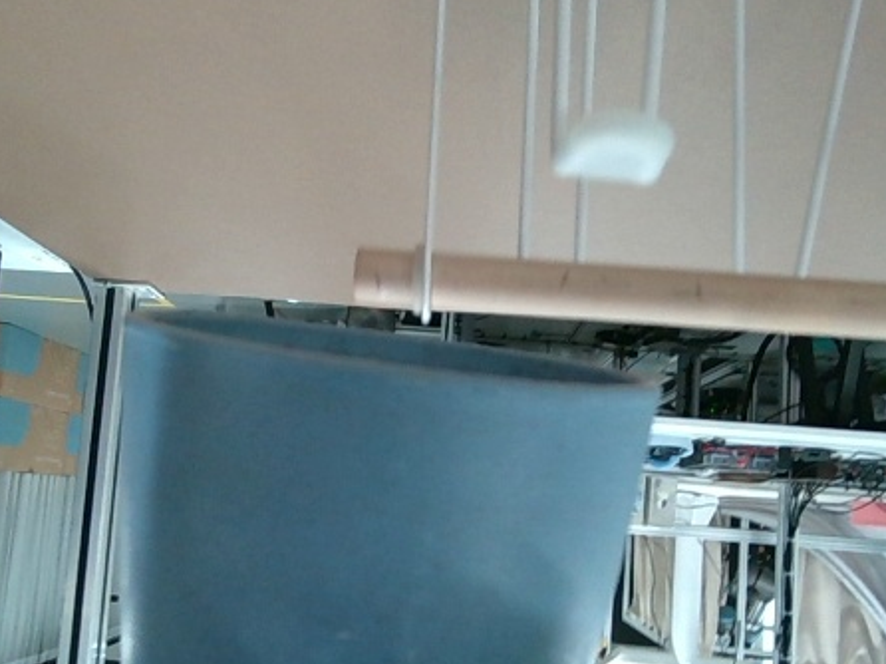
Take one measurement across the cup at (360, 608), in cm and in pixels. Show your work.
Actual size: about 6.7 cm
Edge pixels: (121, 604), (608, 613)
Size in the image = sqrt((608 - 121)^2 + (613 - 604)^2) = 487 px
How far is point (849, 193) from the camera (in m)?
0.515
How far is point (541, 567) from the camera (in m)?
0.096
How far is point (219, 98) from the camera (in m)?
0.451
